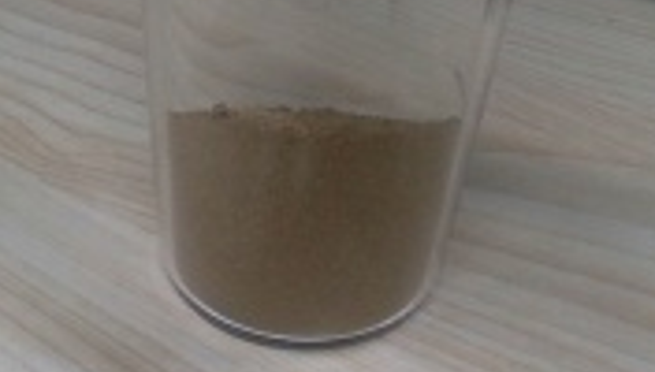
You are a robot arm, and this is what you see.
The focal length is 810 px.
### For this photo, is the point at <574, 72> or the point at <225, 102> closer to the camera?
the point at <225, 102>

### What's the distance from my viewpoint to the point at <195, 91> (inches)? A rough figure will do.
4 inches

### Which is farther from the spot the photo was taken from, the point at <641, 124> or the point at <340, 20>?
the point at <641, 124>

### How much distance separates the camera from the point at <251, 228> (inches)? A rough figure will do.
4 inches

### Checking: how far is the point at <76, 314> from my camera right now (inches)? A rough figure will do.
5 inches

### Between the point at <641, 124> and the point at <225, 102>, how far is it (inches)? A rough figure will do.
4 inches

